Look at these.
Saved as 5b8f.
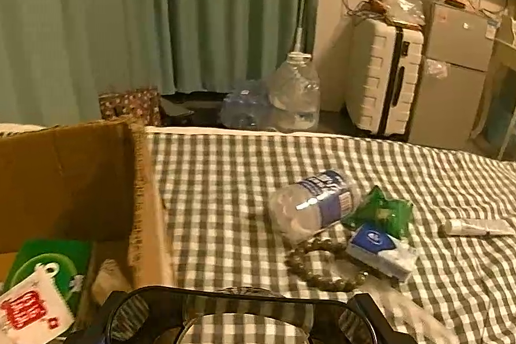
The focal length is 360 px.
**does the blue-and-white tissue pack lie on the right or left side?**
Right.

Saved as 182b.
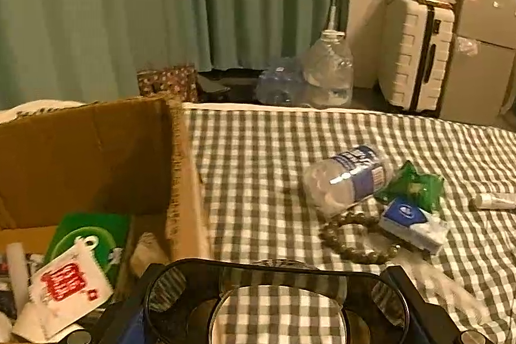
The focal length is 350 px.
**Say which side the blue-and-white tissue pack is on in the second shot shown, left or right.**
Right.

